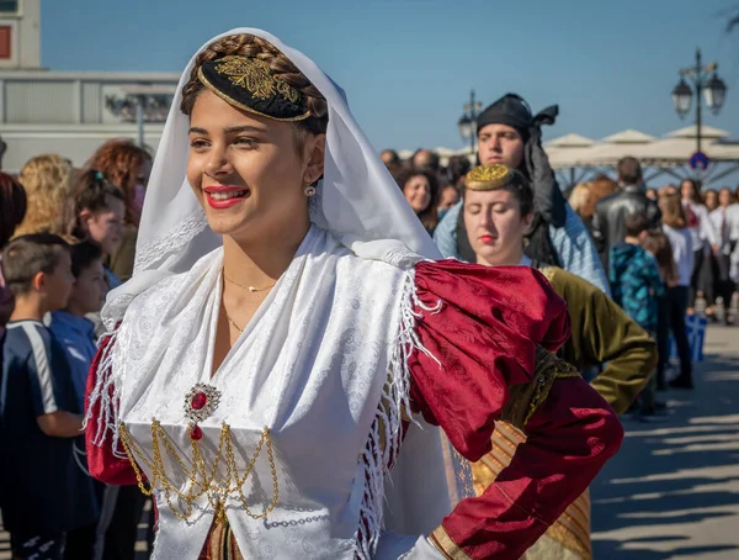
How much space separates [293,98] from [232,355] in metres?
0.55

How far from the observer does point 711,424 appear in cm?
1018

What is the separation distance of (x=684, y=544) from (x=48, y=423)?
146 inches

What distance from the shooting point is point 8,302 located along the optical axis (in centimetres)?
455

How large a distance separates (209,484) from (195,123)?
0.75 metres

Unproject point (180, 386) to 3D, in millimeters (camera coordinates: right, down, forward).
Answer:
(-390, 219, 2500)

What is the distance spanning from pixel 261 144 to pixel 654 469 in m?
6.61

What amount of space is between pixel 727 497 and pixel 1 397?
4911 millimetres

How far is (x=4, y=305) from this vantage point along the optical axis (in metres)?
4.53

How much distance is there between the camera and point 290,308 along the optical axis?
8.30 ft

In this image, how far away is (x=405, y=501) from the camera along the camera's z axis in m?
2.63

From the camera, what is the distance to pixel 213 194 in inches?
99.0

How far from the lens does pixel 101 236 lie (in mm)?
5605

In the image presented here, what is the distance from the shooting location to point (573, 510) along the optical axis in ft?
12.1

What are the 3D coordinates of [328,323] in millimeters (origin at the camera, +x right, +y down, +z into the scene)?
(-85, 90, 2488)

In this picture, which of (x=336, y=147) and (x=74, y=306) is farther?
(x=74, y=306)

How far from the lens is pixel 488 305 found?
7.82 feet

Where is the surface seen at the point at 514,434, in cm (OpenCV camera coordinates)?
(45, 48, 373)

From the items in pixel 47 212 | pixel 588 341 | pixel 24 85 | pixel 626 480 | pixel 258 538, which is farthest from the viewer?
pixel 24 85

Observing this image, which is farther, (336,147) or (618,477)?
(618,477)

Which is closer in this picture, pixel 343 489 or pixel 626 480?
pixel 343 489

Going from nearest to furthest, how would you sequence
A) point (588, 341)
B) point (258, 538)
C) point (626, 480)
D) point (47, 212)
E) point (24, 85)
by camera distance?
point (258, 538) < point (588, 341) < point (47, 212) < point (626, 480) < point (24, 85)

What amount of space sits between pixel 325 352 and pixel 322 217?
0.39 metres
